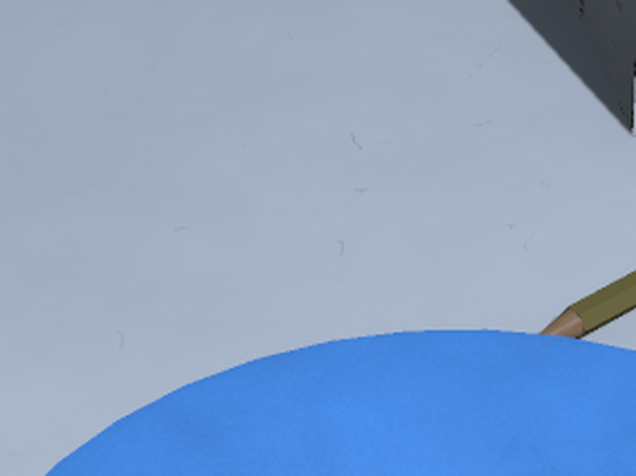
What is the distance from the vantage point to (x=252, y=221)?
0.58 metres

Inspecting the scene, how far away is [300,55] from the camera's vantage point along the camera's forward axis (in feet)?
2.11

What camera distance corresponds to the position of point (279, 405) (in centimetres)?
50.2

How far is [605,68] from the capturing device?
24.63 inches

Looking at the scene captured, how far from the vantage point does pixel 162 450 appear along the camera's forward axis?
49.1 cm
